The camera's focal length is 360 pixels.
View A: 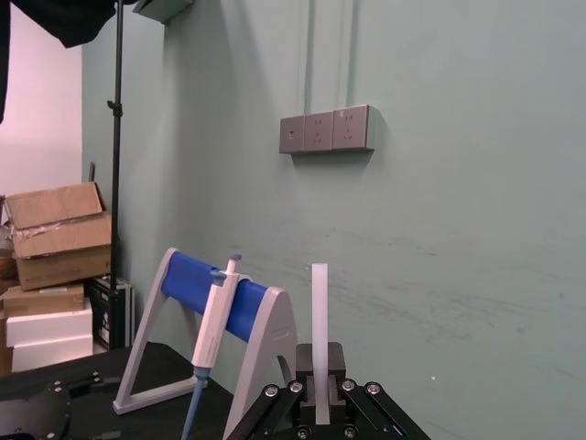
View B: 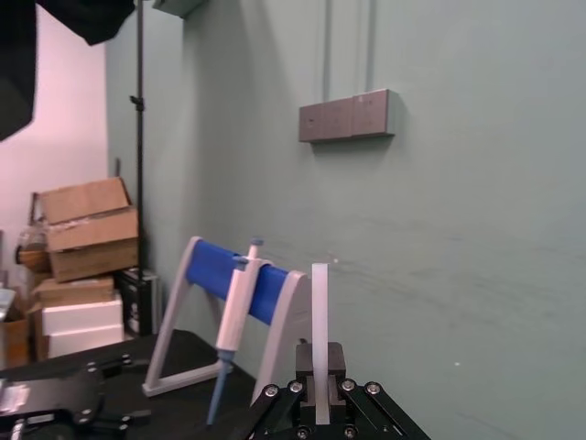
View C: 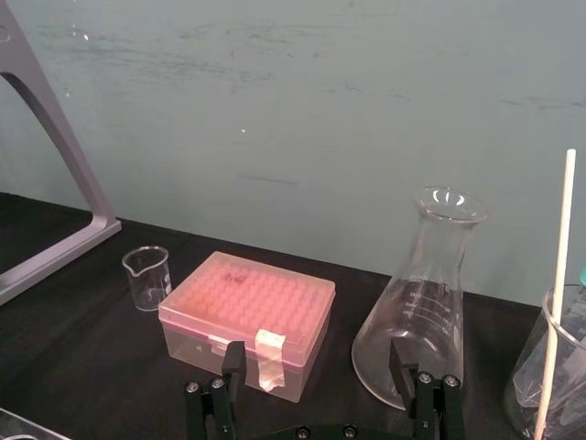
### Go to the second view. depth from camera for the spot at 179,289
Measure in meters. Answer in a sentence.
It's roughly 0.62 m from the lens.

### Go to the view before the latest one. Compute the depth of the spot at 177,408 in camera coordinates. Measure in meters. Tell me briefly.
Roughly 0.59 m.

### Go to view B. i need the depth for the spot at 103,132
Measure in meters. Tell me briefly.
2.46 m.

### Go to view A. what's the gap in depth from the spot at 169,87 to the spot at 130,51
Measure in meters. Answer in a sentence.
The gap is 0.28 m.

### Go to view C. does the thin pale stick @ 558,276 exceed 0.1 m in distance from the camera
Yes

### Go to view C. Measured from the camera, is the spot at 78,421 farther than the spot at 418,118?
No

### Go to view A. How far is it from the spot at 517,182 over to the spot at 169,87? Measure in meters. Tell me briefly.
Looks like 1.29 m.

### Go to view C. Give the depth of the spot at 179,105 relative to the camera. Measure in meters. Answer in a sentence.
I'd say 0.67 m.

